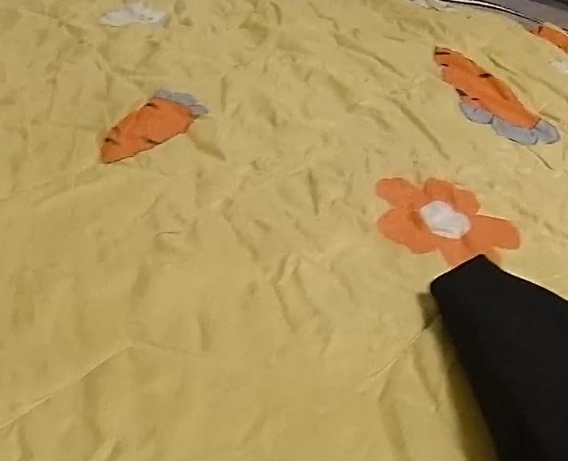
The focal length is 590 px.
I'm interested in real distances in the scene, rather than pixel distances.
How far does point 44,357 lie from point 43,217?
8.9cm

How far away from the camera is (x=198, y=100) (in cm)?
40.0

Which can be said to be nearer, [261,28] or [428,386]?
[428,386]

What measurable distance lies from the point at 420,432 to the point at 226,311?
0.094 m

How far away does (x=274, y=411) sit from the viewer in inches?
8.30

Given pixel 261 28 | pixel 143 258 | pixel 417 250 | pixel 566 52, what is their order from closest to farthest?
pixel 143 258 → pixel 417 250 → pixel 261 28 → pixel 566 52

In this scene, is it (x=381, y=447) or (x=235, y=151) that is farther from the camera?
(x=235, y=151)

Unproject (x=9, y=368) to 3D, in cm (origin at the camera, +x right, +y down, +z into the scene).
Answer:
(-10.4, 4.8, 20.3)

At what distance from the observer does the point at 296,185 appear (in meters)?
0.333

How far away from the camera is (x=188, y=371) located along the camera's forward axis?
8.58 inches

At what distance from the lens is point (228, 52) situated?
477 mm

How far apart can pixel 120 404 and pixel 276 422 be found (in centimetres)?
5.7

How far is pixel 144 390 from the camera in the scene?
8.18 inches

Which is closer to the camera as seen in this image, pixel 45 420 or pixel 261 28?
pixel 45 420

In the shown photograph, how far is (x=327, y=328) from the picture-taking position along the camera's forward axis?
0.249 metres

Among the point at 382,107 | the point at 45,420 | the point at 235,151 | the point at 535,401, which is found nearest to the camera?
the point at 45,420

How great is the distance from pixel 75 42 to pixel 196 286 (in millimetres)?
302

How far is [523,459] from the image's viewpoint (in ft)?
0.649

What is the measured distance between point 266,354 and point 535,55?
629 mm

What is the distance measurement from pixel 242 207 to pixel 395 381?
4.87 inches

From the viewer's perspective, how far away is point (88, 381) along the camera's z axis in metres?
0.206

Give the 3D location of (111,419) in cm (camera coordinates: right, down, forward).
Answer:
(-6.1, 6.4, 19.4)

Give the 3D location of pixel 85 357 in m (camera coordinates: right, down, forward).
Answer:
(-0.076, 0.046, 0.214)
